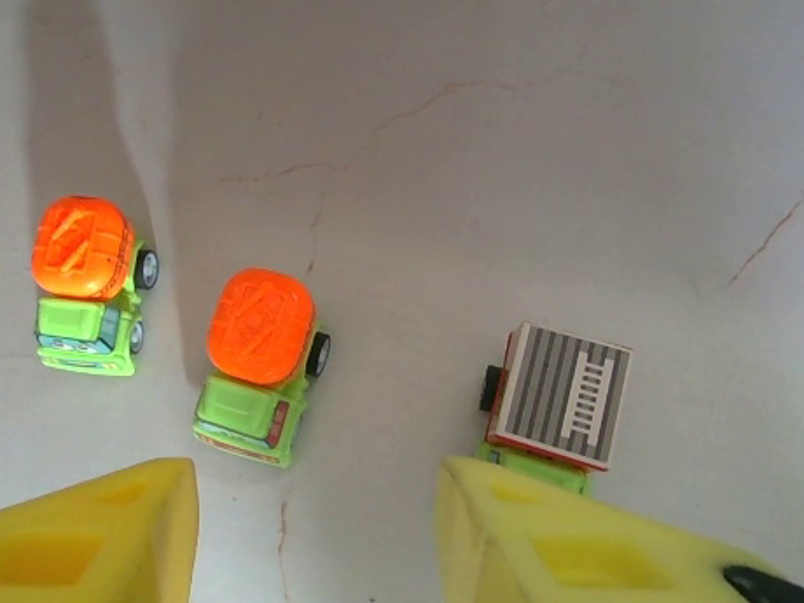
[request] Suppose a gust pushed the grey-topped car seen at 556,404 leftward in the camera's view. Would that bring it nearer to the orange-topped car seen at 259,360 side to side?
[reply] yes
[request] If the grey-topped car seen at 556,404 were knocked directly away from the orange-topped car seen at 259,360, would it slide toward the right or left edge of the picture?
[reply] right
